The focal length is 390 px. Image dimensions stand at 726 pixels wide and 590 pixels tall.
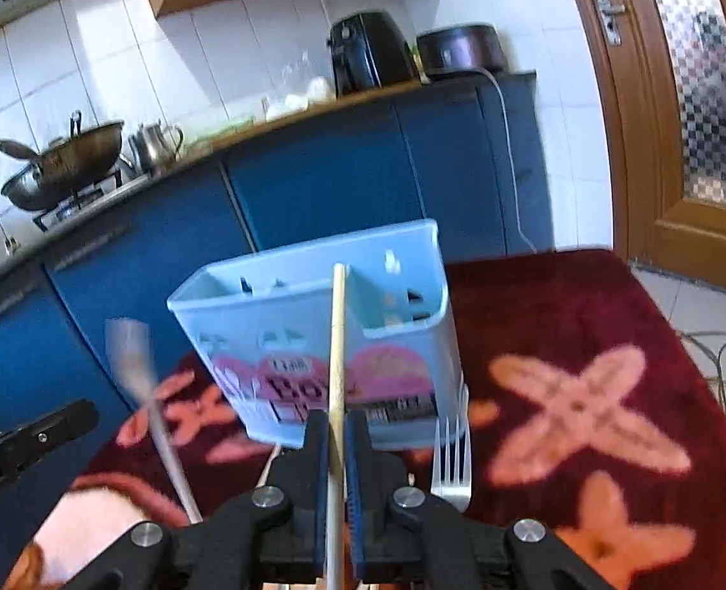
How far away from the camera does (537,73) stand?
1.225m

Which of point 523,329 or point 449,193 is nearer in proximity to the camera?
point 523,329

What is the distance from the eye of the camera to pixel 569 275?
40.0 centimetres

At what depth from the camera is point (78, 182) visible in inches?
25.38

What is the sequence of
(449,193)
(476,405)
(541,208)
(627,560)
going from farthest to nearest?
(541,208)
(449,193)
(476,405)
(627,560)

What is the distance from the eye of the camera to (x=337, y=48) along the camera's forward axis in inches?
41.48

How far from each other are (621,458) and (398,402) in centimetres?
15.4

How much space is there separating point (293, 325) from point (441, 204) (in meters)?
0.921

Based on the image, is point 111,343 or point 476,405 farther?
point 111,343

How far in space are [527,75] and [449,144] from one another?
58.9 centimetres

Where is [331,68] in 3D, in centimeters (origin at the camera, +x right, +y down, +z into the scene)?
(-8.5, -71.2, 108.0)

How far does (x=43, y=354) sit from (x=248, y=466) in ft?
1.760

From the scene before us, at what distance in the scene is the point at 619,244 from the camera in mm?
1321

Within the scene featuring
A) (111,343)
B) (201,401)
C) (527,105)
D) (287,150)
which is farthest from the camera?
(527,105)

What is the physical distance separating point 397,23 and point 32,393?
182.0 cm

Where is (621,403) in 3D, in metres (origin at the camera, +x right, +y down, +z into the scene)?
(0.189, 0.073, 0.230)

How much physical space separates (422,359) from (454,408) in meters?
0.053

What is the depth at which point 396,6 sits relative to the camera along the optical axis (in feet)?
4.607

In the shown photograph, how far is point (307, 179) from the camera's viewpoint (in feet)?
2.613

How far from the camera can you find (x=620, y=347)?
0.917 feet

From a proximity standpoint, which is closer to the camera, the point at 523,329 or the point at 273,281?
the point at 273,281

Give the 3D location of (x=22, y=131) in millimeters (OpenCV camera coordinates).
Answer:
(-946, -497, 722)

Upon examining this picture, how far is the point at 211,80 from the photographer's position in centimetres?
105.2
